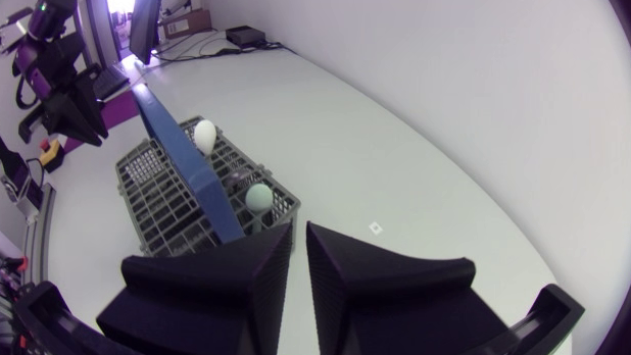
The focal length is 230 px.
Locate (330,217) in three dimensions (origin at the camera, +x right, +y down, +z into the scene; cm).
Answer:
(2.2, 6.1, 34.6)

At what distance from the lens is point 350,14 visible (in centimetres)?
50.1

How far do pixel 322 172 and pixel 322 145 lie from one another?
2.83 inches

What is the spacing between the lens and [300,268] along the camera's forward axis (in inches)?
11.42

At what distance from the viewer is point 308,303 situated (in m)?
0.259

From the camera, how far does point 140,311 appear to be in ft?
0.099

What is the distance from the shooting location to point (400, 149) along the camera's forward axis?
18.05 inches

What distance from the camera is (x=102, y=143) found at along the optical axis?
1.372 feet

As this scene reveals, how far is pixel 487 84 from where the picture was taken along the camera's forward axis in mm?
317

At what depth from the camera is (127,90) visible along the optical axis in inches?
23.92

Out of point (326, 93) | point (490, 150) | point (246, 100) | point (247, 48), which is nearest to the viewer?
point (490, 150)

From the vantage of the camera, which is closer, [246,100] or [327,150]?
[327,150]

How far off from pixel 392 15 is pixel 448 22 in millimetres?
142

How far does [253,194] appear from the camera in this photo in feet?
0.625

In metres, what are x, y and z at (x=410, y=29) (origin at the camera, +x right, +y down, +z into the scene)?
(0.212, -0.315, 0.395)

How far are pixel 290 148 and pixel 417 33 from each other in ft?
1.203

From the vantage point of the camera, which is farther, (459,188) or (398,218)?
(459,188)

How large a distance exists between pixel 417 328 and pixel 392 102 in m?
0.585

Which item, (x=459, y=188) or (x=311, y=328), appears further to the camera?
(x=459, y=188)

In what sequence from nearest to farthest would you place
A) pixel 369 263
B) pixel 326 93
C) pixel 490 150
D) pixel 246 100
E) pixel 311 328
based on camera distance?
pixel 369 263
pixel 311 328
pixel 490 150
pixel 246 100
pixel 326 93

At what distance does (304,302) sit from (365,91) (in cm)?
55.0

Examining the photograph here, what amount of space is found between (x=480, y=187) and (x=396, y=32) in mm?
391

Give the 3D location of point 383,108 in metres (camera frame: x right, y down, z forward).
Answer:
(0.175, -0.174, 0.558)
